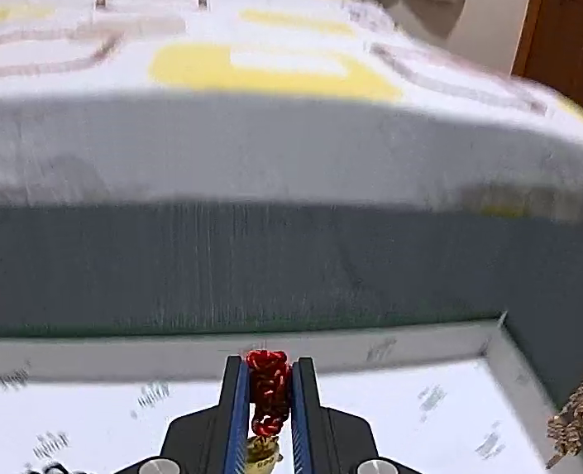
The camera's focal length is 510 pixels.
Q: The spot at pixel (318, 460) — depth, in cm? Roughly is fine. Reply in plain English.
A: The photo places the spot at pixel (318, 460) at a depth of 8 centimeters.
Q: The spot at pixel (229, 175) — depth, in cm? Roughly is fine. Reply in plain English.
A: The photo places the spot at pixel (229, 175) at a depth of 45 centimeters.
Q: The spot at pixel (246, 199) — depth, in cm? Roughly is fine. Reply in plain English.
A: The photo places the spot at pixel (246, 199) at a depth of 46 centimeters.
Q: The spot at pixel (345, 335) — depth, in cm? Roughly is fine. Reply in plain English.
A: The photo places the spot at pixel (345, 335) at a depth of 26 centimeters.
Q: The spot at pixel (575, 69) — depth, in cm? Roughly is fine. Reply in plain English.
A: The photo places the spot at pixel (575, 69) at a depth of 203 centimeters.
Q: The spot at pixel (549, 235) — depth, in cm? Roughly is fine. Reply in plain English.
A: The photo places the spot at pixel (549, 235) at a depth of 48 centimeters.
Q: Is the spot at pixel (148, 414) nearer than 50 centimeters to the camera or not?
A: yep
